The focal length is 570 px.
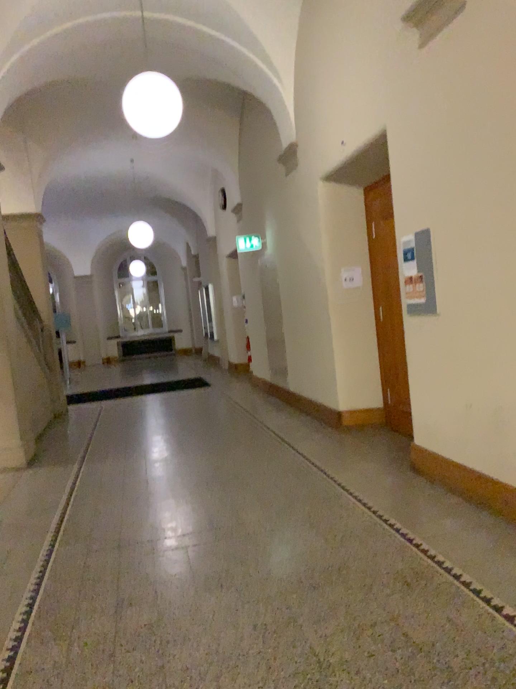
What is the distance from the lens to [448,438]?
4020 millimetres

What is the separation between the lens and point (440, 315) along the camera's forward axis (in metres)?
3.95

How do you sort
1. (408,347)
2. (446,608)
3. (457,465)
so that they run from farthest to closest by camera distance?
1. (408,347)
2. (457,465)
3. (446,608)

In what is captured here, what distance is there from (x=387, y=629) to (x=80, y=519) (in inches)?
95.9

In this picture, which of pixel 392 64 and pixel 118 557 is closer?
pixel 118 557

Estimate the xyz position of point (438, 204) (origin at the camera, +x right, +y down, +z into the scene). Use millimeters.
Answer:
(1205, -879, 3789)

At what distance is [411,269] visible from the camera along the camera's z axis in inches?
164

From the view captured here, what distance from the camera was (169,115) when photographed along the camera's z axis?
4.87 m

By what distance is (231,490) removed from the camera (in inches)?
172

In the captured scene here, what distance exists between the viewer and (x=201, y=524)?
3760mm

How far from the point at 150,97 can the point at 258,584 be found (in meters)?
3.84

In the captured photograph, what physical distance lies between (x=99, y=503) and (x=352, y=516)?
1933mm

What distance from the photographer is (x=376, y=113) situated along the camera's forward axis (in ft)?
14.4

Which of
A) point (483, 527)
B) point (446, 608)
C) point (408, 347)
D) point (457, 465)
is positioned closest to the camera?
point (446, 608)

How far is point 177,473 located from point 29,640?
229 centimetres

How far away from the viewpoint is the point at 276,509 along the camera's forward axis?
3.92 m

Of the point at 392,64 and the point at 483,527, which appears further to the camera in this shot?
the point at 392,64

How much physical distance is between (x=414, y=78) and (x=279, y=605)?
11.2 feet

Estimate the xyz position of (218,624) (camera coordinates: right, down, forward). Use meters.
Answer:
(-0.18, 1.29, 2.57)

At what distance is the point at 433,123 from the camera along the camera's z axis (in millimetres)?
3740

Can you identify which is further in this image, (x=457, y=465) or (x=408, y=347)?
(x=408, y=347)

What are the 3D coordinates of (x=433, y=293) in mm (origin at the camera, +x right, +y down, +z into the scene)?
(1245, -308, 4035)

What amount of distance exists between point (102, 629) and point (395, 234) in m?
3.28
